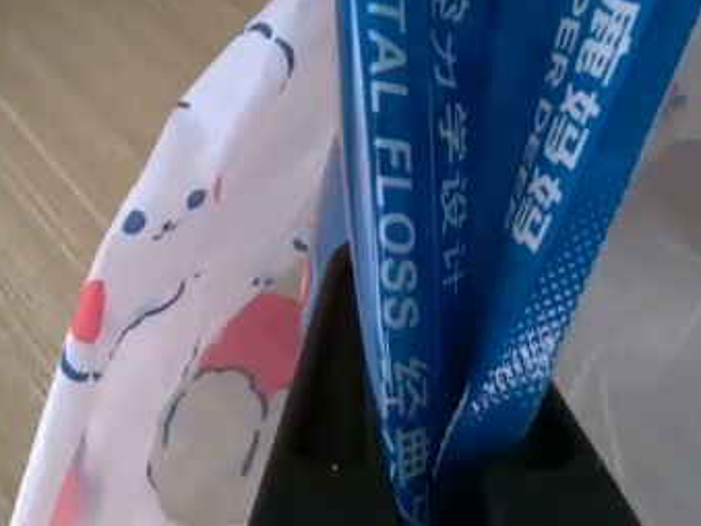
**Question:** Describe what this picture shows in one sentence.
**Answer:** A black gripper holds a crumpled blue dental floss packet with white lettering above a white plastic bag or liner printed with cartoon animals, with a light brown wood-like surface at the left.

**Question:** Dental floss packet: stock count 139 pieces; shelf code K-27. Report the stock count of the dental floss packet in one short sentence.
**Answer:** The stock count is 139 pieces.

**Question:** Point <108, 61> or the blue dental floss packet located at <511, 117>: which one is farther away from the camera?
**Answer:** Point <108, 61>.

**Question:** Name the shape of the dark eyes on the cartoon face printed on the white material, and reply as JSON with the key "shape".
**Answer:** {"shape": "round"}

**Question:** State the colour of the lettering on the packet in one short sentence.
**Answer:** The lettering is white.

